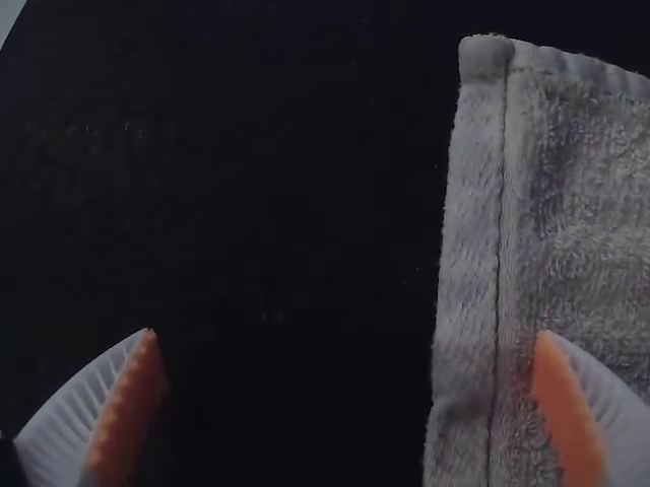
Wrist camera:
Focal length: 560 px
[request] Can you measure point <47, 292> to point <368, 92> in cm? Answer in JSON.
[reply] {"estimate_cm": 9.4}
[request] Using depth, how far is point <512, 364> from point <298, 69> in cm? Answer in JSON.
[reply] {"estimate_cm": 8.7}
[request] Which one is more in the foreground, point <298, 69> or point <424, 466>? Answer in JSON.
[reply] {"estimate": "point <424, 466>"}
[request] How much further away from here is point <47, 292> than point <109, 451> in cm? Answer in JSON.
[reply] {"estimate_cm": 4.0}
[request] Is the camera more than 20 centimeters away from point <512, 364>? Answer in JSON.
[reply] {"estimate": false}
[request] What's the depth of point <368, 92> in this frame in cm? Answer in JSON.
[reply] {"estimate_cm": 13.1}
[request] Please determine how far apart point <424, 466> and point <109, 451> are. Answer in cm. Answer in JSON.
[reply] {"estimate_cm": 6.2}
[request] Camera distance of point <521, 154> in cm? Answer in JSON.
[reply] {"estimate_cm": 12.3}
